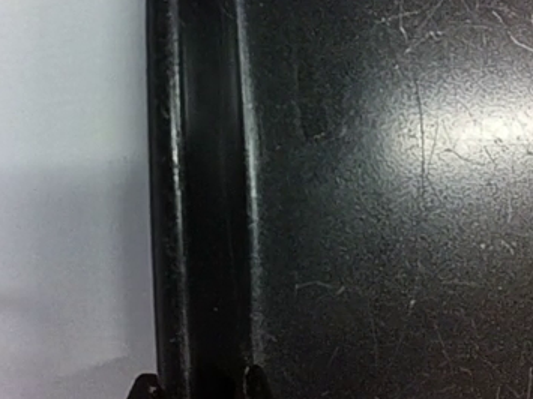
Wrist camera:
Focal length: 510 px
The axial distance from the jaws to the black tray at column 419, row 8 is 4 centimeters.
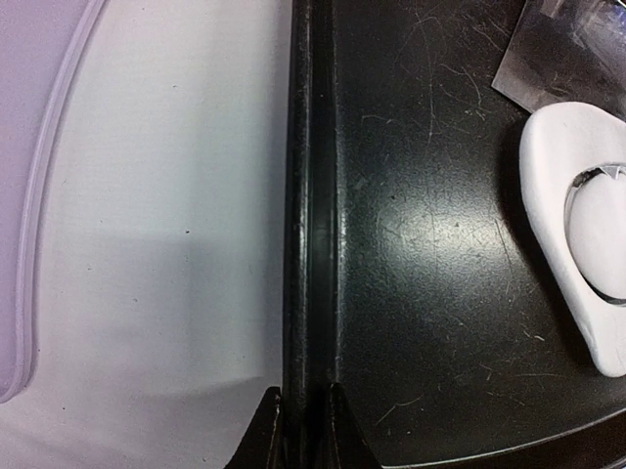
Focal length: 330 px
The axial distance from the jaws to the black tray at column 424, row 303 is 2 centimeters.
